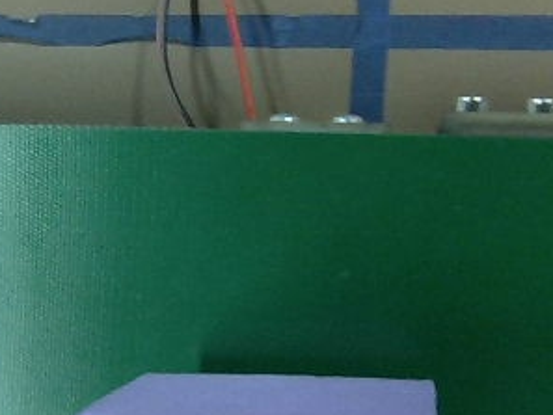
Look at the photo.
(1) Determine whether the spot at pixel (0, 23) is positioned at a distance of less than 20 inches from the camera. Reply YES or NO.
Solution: YES
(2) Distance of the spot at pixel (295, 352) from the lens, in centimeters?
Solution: 19.6 centimeters
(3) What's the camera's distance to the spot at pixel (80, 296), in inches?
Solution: 8.0 inches
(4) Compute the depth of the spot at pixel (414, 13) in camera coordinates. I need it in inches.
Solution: 10.5 inches
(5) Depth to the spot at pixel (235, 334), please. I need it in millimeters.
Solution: 198 millimeters
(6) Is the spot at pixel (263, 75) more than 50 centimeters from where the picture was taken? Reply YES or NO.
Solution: NO
